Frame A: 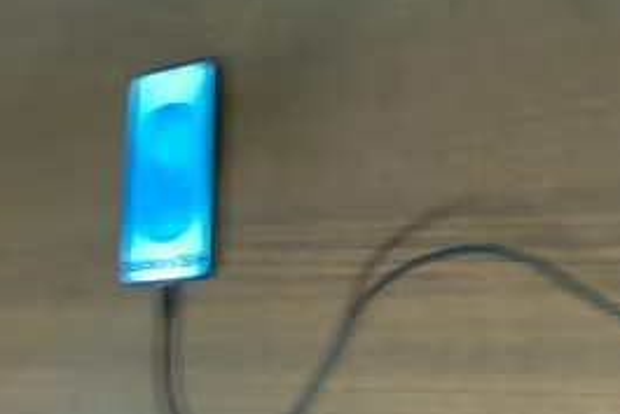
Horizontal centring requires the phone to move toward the right.
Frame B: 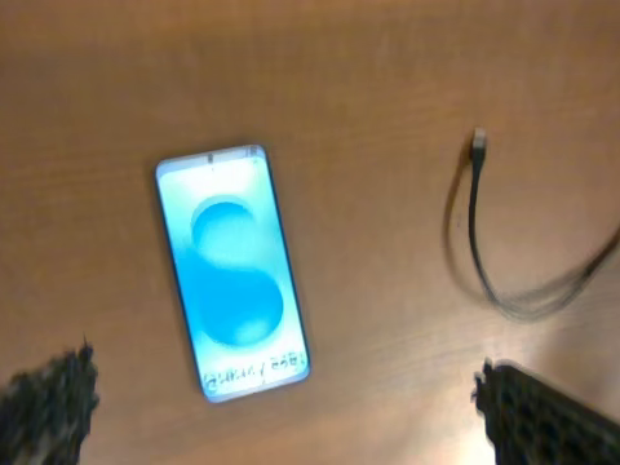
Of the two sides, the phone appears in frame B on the left.
